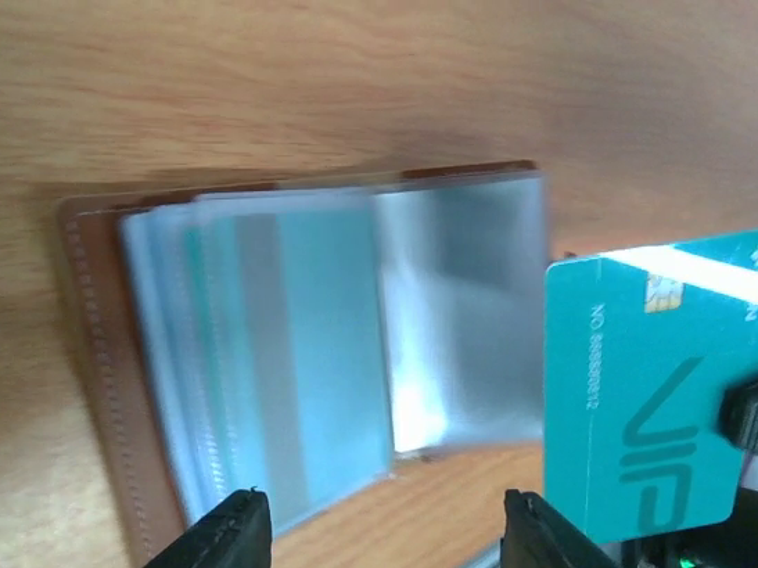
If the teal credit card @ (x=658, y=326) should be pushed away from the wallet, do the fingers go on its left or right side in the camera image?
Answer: left
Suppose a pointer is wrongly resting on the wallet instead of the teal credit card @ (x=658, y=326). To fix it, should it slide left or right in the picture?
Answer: right
